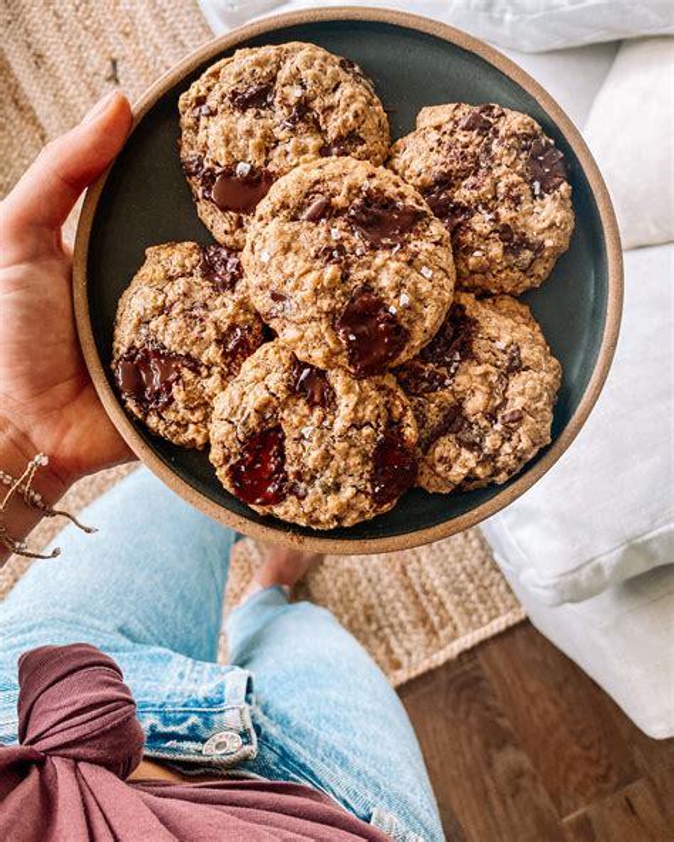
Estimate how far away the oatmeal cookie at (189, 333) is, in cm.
46.8
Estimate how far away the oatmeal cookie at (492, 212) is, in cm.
46.3
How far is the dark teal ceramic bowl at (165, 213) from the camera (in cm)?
47.9
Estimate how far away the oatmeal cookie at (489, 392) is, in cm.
46.2
